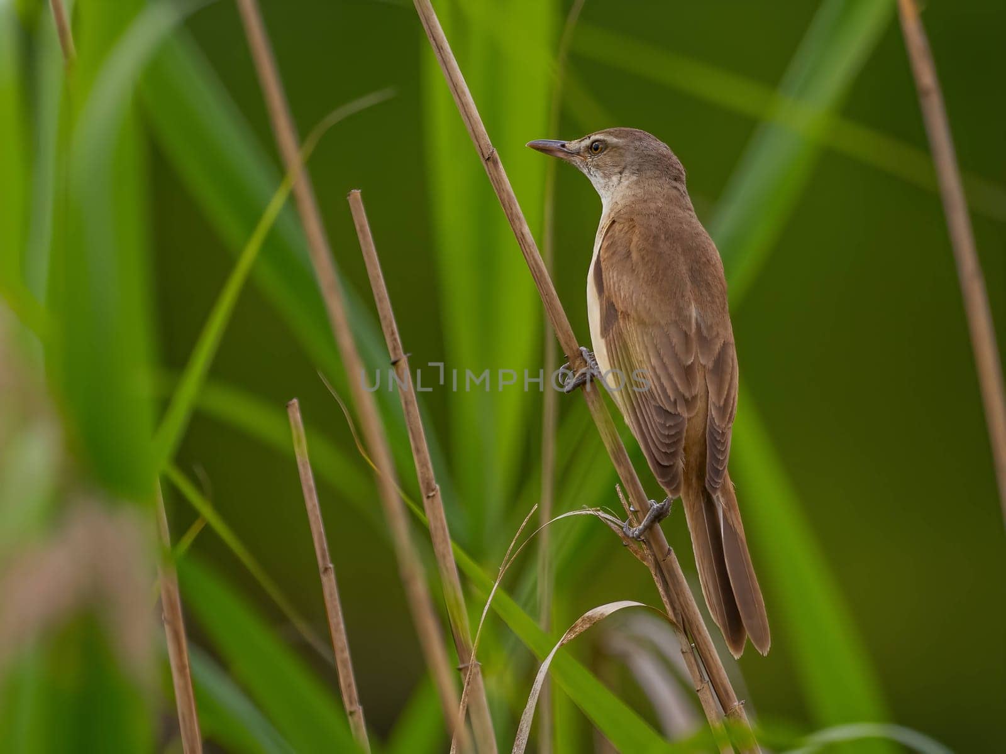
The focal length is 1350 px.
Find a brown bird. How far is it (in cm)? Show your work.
Pixel: (668, 354)
Edge pixels: (612, 129), (740, 651)
Size in pixels = √((740 − 612)² + (651 − 129)²) = 537 px
Physical size ≈ 16.5 cm
Depth = focal length × physical size ÷ size in pixels = 1350 × 16.5 ÷ 537 = 41.5 cm
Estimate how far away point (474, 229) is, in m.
0.41
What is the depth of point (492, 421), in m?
0.40
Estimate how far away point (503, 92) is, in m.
0.42
